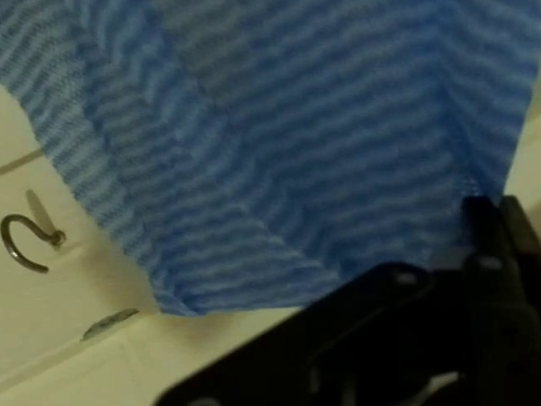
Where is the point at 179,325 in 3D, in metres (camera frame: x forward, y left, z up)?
(0.310, 0.043, -0.059)

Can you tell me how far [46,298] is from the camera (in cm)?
30.4

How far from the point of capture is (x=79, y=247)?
0.305m

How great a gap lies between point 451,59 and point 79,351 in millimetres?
235

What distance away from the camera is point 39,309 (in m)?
0.304

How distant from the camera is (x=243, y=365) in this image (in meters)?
0.098

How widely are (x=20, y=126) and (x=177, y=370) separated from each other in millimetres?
148

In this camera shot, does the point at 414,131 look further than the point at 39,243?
No

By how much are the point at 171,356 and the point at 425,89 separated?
0.204 m

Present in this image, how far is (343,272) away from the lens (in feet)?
0.621

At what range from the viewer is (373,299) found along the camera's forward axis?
0.112 meters

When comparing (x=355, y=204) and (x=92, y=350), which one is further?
(x=92, y=350)

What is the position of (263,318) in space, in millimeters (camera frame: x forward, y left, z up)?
(303, 2, -56)

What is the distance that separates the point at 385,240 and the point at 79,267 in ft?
0.575

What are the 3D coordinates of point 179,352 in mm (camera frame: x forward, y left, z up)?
(308, 42, -72)

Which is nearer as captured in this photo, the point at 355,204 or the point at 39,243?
the point at 355,204

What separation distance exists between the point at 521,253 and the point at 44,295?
0.239m

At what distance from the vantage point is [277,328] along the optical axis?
0.350 ft

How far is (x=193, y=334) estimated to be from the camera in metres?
0.308

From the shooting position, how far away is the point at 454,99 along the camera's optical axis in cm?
15.6

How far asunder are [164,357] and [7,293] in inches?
3.05
